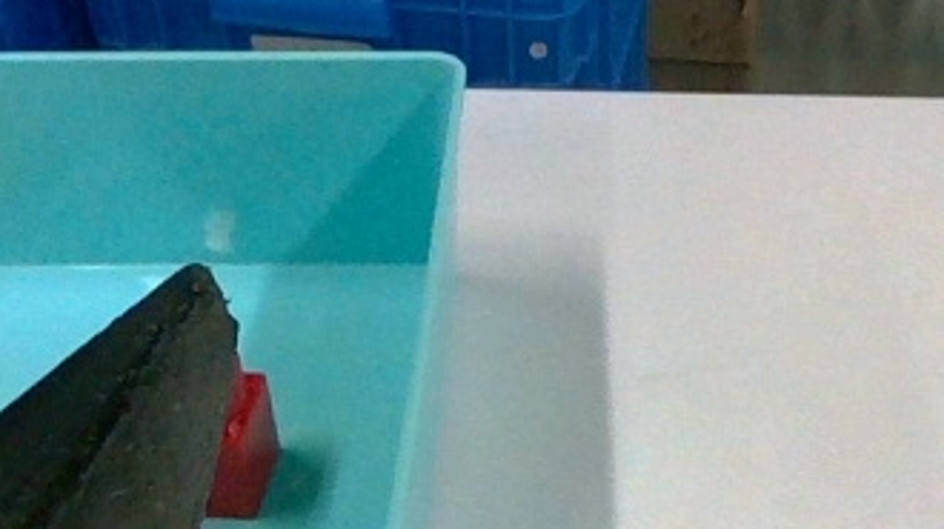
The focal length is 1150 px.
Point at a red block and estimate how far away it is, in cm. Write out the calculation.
Pixel: (247, 444)
Opposite edges: (235, 515), (265, 382)
Size in the image = √((265 - 235)² + (515 - 382)²) = 136 px
Actual size ≈ 4.3 cm
Distance = focal length · actual size / size in the image = 1150 · 4.3 / 136 = 36.4 cm
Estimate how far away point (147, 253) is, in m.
0.47
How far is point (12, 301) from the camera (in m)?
0.46
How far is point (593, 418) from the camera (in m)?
0.42
